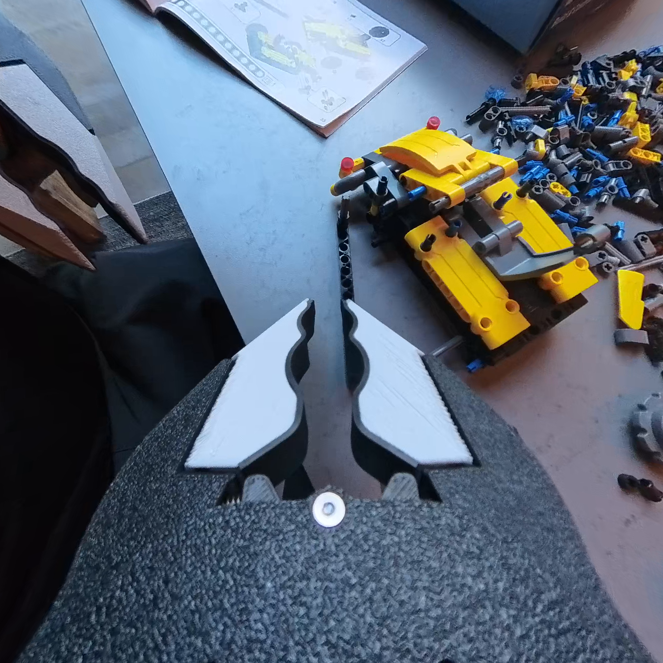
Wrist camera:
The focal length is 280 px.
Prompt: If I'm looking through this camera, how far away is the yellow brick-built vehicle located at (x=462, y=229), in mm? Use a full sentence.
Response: The z-distance from the camera to the yellow brick-built vehicle located at (x=462, y=229) is 146 millimetres.

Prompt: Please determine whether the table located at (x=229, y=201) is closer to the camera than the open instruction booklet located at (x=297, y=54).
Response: Yes.

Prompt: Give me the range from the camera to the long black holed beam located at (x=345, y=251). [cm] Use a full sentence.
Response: The long black holed beam located at (x=345, y=251) sits 16.8 centimetres from the camera.

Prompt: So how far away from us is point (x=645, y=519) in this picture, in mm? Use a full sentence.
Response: In this image, the depth of point (x=645, y=519) is roughly 143 millimetres.

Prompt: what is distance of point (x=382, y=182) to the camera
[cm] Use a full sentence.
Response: The camera sees point (x=382, y=182) at a depth of 14.4 centimetres.

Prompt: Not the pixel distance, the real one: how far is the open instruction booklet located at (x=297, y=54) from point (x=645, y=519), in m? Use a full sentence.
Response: The distance separating the open instruction booklet located at (x=297, y=54) and point (x=645, y=519) is roughly 0.372 metres.

